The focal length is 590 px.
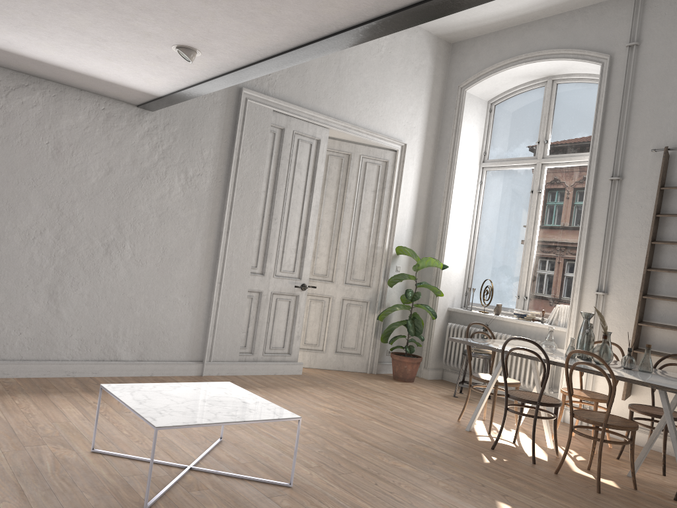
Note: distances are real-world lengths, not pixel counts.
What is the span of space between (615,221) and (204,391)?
4401mm

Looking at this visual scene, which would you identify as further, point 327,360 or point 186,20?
point 327,360

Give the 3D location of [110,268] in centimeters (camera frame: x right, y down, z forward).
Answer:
(-205, 9, 526)

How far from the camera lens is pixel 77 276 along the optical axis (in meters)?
5.09

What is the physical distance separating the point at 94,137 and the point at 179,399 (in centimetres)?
284

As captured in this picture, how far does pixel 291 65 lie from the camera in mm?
3602

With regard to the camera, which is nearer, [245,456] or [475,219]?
[245,456]

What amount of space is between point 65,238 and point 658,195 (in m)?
5.35

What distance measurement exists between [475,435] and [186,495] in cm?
279

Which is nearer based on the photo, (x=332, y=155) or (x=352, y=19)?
(x=352, y=19)

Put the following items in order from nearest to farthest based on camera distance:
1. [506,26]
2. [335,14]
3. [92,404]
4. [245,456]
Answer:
[335,14], [245,456], [92,404], [506,26]

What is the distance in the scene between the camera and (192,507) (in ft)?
9.38

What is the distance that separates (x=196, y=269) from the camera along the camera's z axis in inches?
228

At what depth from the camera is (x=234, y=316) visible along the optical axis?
6.09 meters

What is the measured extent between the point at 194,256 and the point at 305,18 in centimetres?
332

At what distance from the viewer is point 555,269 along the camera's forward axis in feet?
22.5

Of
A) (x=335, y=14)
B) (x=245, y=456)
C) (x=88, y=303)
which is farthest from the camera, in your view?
(x=88, y=303)

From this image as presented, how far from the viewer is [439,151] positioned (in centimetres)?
778

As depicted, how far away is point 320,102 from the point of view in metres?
6.58

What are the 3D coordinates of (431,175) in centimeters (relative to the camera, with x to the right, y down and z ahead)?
(123, -111, 779)

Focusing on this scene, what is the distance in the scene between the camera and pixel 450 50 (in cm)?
784

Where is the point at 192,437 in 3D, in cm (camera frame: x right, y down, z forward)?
(-98, 119, 391)

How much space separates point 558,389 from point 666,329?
4.68ft
